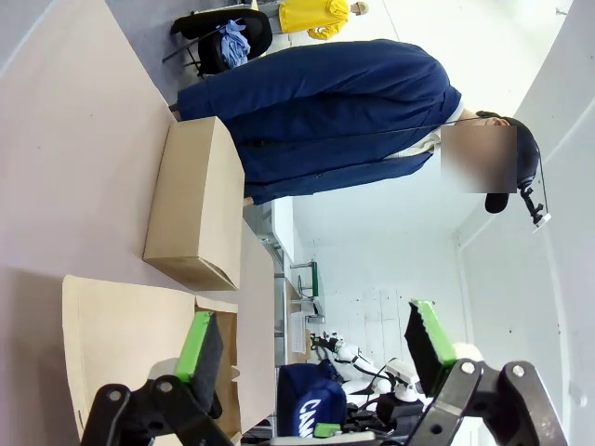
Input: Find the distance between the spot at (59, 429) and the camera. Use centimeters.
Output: 22.1 centimeters
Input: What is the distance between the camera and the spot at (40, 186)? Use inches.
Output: 9.8 inches
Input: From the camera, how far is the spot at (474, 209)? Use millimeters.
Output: 3589 millimeters
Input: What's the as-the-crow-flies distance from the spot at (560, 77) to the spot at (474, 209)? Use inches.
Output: 77.0 inches
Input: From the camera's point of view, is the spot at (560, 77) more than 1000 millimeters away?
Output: yes
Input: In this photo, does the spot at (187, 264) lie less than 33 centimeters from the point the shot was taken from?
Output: no
